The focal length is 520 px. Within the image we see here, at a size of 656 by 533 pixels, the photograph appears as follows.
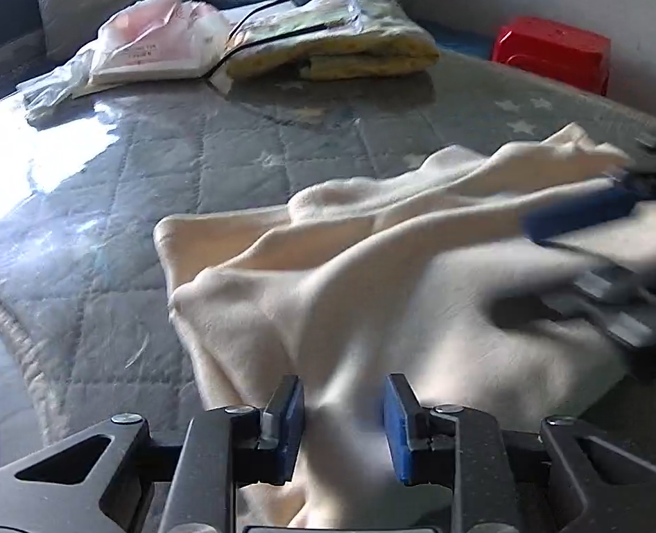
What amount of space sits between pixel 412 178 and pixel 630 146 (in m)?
0.21

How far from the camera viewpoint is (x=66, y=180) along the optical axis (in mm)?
321

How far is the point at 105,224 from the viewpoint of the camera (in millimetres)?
279

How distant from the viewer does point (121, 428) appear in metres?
0.09

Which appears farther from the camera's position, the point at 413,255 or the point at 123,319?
the point at 123,319

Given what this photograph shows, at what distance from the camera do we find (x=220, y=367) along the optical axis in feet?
0.56

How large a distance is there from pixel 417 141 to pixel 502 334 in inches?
7.79

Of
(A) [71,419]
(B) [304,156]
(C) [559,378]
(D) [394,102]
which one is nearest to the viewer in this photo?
(C) [559,378]

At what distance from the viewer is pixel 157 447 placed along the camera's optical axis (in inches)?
3.60

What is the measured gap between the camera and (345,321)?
7.03 inches

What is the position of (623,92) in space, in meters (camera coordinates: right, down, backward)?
(0.890, -0.526, -1.306)

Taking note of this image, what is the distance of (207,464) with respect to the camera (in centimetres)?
8.0

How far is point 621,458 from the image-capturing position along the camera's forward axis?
0.247 feet

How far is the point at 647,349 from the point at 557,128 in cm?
29.1

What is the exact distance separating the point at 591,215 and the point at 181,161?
9.97 inches

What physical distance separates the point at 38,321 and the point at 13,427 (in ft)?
0.20

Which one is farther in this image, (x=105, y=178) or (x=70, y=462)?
(x=105, y=178)

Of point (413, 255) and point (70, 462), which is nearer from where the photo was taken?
point (70, 462)

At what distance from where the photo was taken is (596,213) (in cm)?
18.9

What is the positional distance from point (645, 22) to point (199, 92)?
4.494ft

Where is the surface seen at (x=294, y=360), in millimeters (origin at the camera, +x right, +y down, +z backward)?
(-11, 31, -169)

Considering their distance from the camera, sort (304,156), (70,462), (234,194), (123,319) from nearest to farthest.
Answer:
1. (70,462)
2. (123,319)
3. (234,194)
4. (304,156)

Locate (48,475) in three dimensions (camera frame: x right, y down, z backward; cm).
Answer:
(-4.9, 3.6, -7.5)
